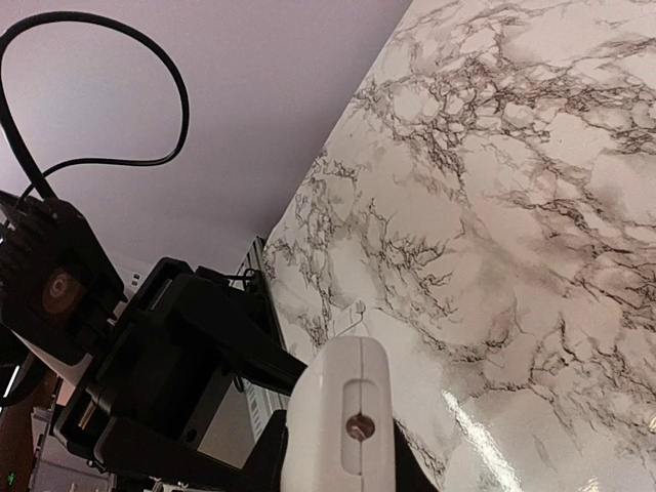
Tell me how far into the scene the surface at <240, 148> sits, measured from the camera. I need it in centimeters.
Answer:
~64.7cm
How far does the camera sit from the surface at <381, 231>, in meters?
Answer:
~0.379m
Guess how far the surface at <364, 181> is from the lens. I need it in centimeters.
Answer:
~45.2cm
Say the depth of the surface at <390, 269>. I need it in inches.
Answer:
~13.5in
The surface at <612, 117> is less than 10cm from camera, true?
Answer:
Nope
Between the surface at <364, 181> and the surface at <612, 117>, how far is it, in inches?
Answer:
~12.2in
